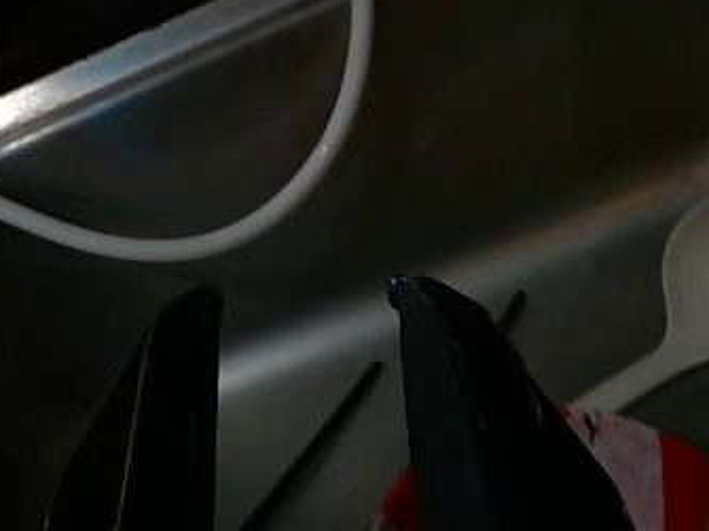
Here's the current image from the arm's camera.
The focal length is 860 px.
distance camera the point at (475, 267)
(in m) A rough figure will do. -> Close to 0.48 m.
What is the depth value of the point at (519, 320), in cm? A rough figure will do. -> Maybe 47 cm.
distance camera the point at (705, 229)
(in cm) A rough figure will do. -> 42 cm, roughly.
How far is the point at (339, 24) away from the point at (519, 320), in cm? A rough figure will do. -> Straight line: 18 cm.
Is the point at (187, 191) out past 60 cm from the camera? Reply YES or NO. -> NO
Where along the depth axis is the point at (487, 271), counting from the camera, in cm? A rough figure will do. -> 48 cm or so.
